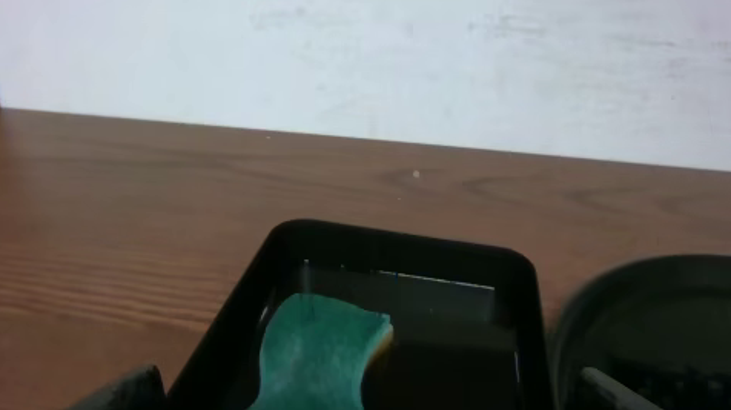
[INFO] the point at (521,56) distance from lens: 54.6 cm
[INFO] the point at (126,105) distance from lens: 62.9 cm
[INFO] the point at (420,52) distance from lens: 55.6 cm
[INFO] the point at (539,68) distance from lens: 54.9 cm
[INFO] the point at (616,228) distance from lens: 46.2 cm
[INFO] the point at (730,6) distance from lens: 50.0 cm
